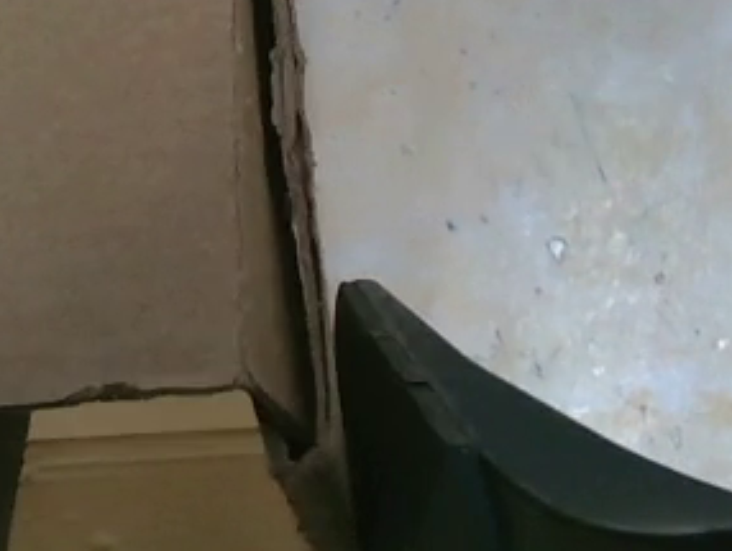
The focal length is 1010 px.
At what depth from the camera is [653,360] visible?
0.26 m

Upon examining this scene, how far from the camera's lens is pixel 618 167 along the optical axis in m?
0.25

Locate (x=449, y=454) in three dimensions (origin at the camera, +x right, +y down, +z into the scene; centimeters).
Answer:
(0.7, 1.5, 9.2)

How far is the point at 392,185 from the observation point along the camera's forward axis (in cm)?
25.4

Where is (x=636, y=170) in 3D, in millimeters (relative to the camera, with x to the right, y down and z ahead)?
(64, -26, 254)

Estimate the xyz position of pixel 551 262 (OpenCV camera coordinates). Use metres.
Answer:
(0.045, -0.004, 0.259)

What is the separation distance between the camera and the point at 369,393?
127mm

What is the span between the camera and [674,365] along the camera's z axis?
0.27 metres

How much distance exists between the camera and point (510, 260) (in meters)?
0.26

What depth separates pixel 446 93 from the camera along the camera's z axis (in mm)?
249

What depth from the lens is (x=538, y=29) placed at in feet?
0.81

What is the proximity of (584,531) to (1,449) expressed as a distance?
0.08 metres

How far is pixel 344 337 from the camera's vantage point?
145 millimetres
